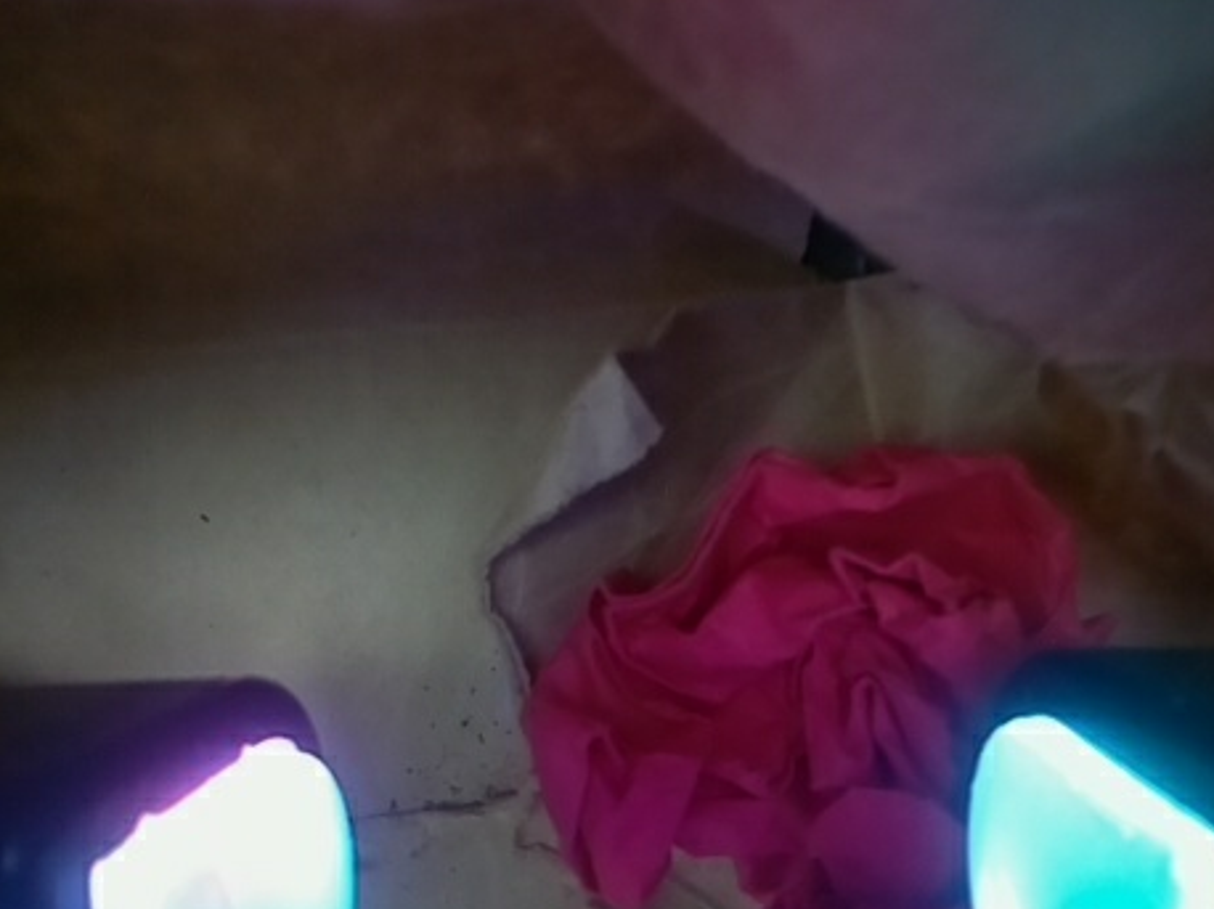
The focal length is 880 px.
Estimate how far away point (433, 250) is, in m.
0.11
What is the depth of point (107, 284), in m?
0.10
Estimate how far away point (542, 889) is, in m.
0.11
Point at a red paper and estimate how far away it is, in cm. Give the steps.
Location: (767, 708)
Edges: (581, 624), (971, 762)
Span in the image = √((971 - 581)² + (762 - 624)²) = 414 px
True span ≈ 3.7 cm
Depth = focal length · true span / span in the image = 880 · 3.7 / 414 = 7.9 cm
